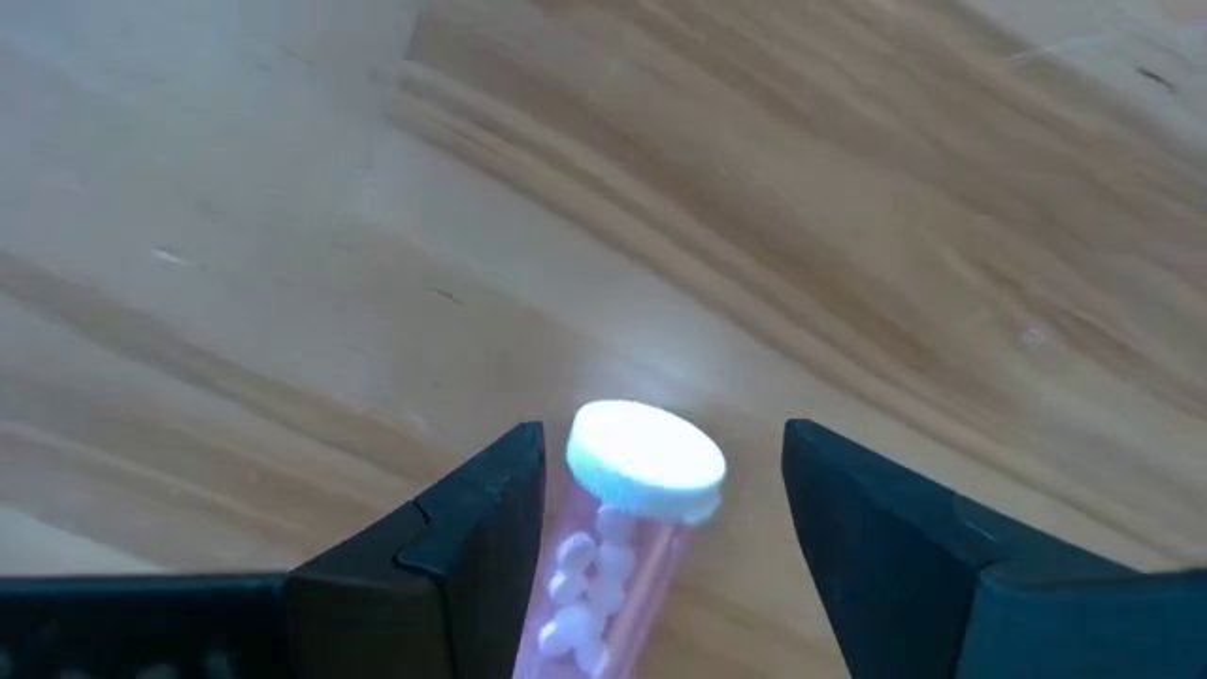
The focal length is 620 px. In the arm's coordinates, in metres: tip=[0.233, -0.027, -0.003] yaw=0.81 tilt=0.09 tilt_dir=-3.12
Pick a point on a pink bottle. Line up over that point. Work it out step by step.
Pink bottle: at (647, 463)
Spot straight below the gripper: (675, 445)
Gap right in the picture: about -0.004 m
Gap up in the picture: about -0.001 m
Picture right, in the arm's axes = (cos(yaw), sin(yaw)) = (cos(0.81), sin(0.81)) = (0.689, 0.724)
Picture up, in the arm's axes = (-sin(yaw), cos(yaw)) = (-0.724, 0.689)
Move = gap right * picture right + gap up * picture up = -0.004 * (0.689, 0.724) + (-0.001) * (-0.724, 0.689) = (-0.002, -0.004) m
Target = tip + move = (0.233, -0.027) + (-0.002, -0.004) = (0.231, -0.031) m
Distance to move = sqrt((-0.002)^2 + (-0.004)^2) = 0.004 m
Lined up before moving (within 0.02 m)? 0.004 < 0.02, so yes
